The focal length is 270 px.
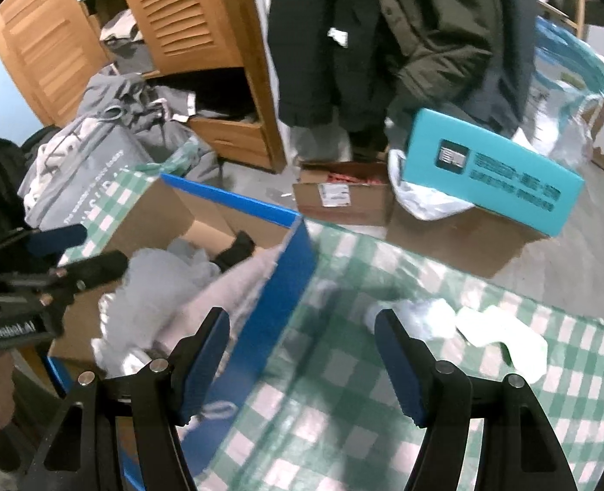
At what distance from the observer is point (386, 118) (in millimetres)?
510

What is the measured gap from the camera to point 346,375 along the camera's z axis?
25.6 cm

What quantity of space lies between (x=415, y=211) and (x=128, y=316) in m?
0.453

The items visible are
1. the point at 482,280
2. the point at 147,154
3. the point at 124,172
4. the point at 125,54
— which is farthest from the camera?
the point at 125,54

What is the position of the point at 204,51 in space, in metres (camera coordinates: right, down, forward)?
(-0.263, -0.526, 0.547)

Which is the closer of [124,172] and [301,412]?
[301,412]

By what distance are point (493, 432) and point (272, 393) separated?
0.246 metres

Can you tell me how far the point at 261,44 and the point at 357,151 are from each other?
431 millimetres

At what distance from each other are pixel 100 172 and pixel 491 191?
2.680ft

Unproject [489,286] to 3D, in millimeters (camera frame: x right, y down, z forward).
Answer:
(229, 49, 264)

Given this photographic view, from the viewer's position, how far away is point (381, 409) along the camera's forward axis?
0.781 ft

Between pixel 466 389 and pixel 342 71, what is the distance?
0.514 meters

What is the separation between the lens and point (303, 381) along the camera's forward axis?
254 millimetres

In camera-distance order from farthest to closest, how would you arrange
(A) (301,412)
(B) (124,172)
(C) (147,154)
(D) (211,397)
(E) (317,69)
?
(C) (147,154), (B) (124,172), (E) (317,69), (A) (301,412), (D) (211,397)

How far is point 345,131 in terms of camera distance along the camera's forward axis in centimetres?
74.4

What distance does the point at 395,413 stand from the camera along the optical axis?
0.769ft

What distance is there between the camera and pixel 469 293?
270 millimetres

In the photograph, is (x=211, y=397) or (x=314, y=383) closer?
(x=211, y=397)

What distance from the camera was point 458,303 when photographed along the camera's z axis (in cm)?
27.2

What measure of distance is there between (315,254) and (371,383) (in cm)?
16.9

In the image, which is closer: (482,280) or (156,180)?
(482,280)

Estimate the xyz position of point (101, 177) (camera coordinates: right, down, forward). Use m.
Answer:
(-0.483, -0.163, 0.492)

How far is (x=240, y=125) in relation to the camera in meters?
0.771
